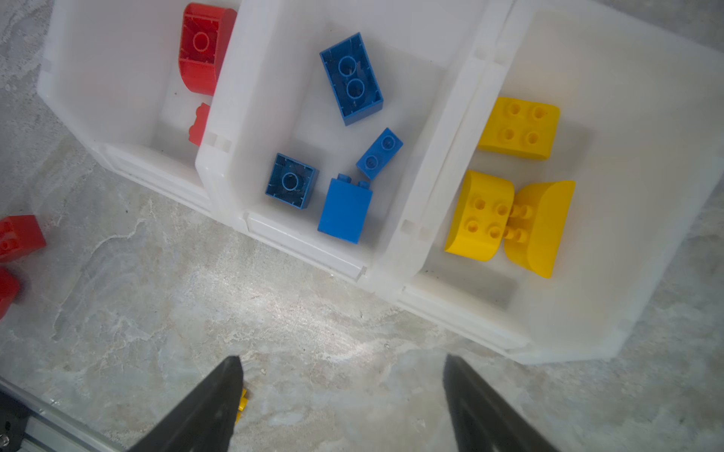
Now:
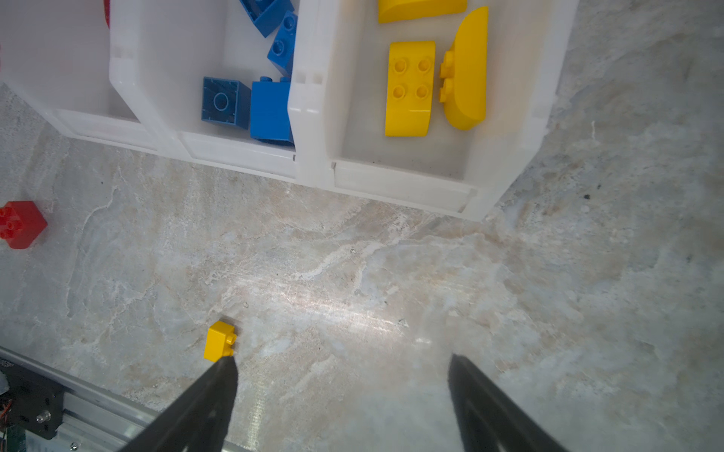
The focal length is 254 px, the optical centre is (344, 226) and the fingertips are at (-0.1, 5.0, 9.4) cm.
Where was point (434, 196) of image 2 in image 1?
[488, 335]
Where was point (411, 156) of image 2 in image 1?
[463, 274]
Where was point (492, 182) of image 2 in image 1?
[551, 346]
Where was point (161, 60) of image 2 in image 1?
[249, 146]
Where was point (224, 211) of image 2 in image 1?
[261, 276]
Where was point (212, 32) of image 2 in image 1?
[293, 108]
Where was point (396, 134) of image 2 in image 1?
[456, 253]
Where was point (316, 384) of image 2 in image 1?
out of view
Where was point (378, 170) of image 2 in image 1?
[444, 303]
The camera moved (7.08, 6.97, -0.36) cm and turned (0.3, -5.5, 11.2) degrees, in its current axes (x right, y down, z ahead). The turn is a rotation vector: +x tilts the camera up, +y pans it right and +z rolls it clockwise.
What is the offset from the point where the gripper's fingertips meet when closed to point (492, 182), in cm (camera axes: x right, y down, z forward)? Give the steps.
Match in image 1: (551, 346)
Lens distortion: small, but non-square pixels can throw off triangulation
Estimated depth: about 14.7 cm
Right of the camera: about 8.6 cm
Down from the camera: about -2.4 cm
Offset = (right, down, depth) - fingertips = (8.6, -2.4, 14.7) - (-0.1, 5.0, 9.4) = (8.7, -7.4, 5.3) cm
Between the fingers? no
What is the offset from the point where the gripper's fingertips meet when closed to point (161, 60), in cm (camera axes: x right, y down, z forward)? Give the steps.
Match in image 1: (249, 146)
Lens distortion: small
With the camera's turn undone = (249, 146) rotated by (-0.3, 5.5, -11.2) degrees = (263, 167)
Parallax in y = 167 - 60 = 107 px
Pixels from centre = 167 - 226 = -59 px
Depth = (focal length * move down - pixels from centre * move ahead) / parallax = (254 * 6.97 - (-59) * (-0.36)) / 107 = (1770.38 - 21.24) / 107 = 1749.14 / 107 = 16.3 cm
Right of the camera: about -11.7 cm
Down from the camera: about -10.0 cm
Offset = (right, down, depth) - fingertips = (-11.7, -10.0, 16.3) - (-0.1, 5.0, 9.4) = (-11.6, -15.0, 6.9) cm
Between the fingers? no
